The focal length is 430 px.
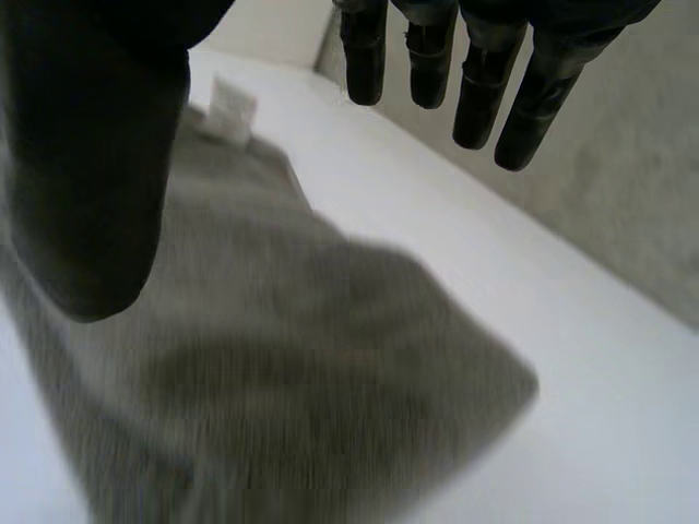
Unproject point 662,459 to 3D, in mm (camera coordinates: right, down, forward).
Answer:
(253, 160, 341)

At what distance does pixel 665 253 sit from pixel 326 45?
73.6 cm

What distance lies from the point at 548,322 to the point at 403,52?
0.578 m

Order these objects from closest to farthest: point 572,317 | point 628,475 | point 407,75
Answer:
point 628,475, point 572,317, point 407,75

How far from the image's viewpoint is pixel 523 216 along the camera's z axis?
0.659m

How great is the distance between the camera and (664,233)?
0.554 meters

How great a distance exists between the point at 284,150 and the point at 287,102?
0.638 ft

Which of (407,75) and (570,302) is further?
(407,75)

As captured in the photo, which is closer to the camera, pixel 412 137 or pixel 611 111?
pixel 611 111

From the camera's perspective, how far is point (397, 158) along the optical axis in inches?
26.67

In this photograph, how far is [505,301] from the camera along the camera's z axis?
44.8 cm

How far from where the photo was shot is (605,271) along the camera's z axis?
1.965ft

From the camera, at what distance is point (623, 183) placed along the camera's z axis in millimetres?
580

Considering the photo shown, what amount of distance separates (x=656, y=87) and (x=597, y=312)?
0.301 m

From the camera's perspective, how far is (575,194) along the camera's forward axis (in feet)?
2.044

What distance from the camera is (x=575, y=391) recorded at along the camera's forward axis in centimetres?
37.1

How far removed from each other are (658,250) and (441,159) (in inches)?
13.64

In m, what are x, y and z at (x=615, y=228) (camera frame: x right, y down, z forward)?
(0.375, -0.041, 0.593)

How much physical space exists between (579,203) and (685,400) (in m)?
0.300

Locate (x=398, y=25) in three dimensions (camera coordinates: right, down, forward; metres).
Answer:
(0.098, -0.434, 0.796)

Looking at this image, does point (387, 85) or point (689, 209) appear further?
point (387, 85)

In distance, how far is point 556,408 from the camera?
34.5 cm

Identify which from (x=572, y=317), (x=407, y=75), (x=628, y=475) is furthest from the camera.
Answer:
(x=407, y=75)
